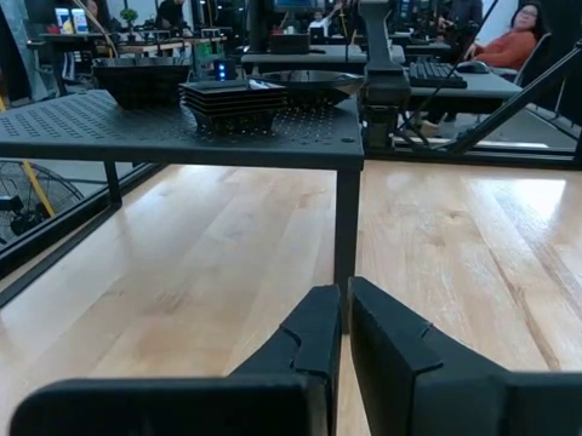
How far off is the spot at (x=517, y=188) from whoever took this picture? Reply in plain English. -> The depth of the spot at (x=517, y=188) is 61.0 cm.
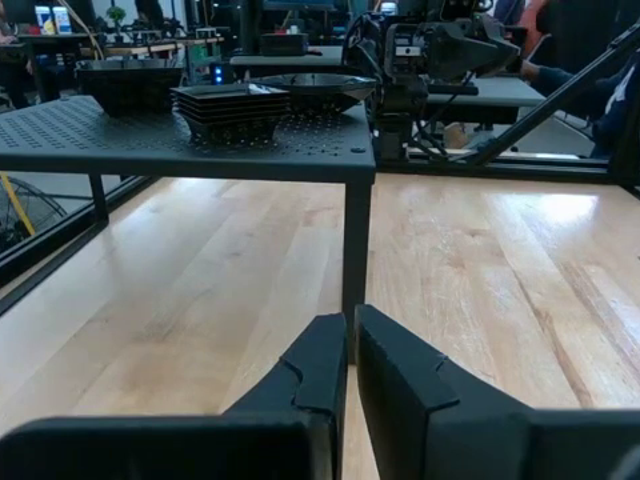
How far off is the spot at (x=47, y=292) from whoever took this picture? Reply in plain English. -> The depth of the spot at (x=47, y=292) is 41.0 cm.
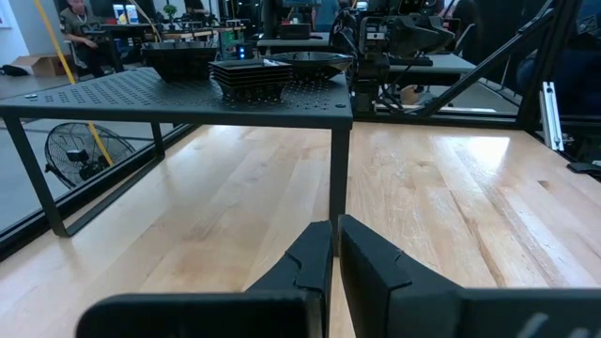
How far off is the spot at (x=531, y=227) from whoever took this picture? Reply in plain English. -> The depth of the spot at (x=531, y=227) is 37.0 cm.
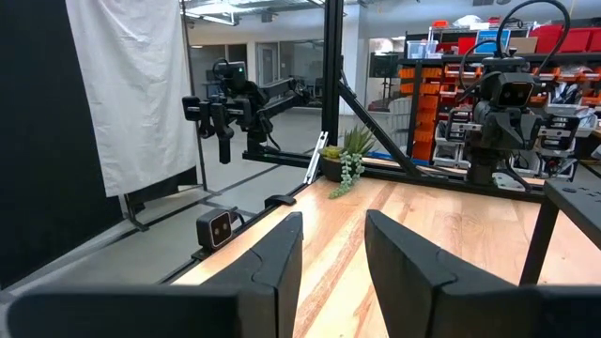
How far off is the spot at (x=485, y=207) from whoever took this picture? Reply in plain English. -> The depth of the spot at (x=485, y=207) is 59.8 cm.
